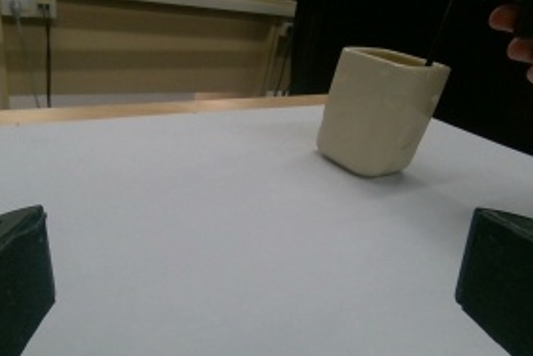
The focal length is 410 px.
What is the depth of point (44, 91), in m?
1.50
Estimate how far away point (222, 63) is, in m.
1.79
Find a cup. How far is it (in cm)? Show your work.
Location: (386, 91)
Edges: (329, 96), (426, 128)
Apparent span = sqrt((426 - 329)**2 + (128 - 96)**2) = 102 px
True span ~ 9.6 cm
Depth = focal length * true span / apparent span = 410 * 9.6 / 102 = 38.6 cm
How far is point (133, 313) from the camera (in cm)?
21.0
